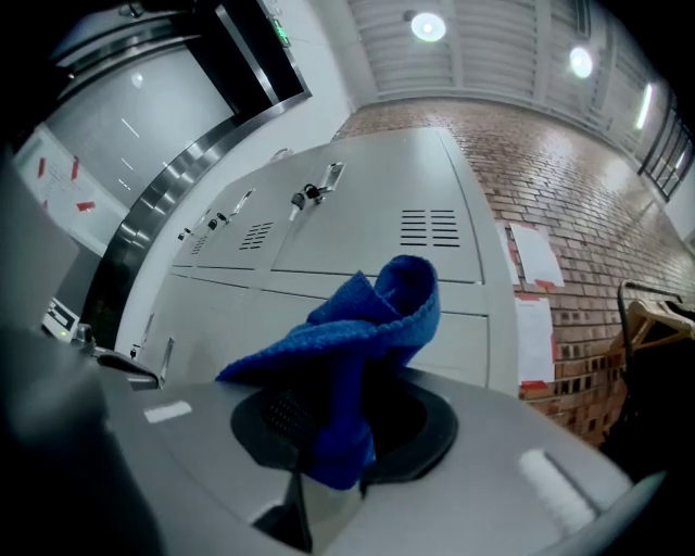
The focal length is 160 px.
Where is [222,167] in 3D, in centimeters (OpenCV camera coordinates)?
(-68.2, -59.2, 65.8)

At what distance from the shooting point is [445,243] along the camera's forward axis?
0.541 feet

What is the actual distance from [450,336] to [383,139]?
461 millimetres

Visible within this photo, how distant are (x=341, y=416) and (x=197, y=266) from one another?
474mm

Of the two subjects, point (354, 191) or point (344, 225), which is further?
point (354, 191)

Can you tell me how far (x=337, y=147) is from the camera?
0.399 meters

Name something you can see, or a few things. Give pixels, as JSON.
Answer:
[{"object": "cloth", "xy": [364, 327]}]

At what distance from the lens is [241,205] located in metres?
0.402

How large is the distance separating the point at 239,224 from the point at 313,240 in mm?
254

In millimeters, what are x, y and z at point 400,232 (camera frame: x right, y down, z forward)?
(63, -54, 190)

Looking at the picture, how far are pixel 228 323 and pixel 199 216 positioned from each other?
0.722 meters

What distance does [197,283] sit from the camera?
29.3 centimetres

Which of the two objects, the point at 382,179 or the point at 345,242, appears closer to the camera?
the point at 345,242

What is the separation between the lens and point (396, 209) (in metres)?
0.211

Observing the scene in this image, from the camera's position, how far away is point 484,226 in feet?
0.520

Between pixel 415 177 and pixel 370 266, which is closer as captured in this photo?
pixel 370 266

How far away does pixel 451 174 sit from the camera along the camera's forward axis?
21.5 cm

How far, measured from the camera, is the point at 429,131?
0.313 metres
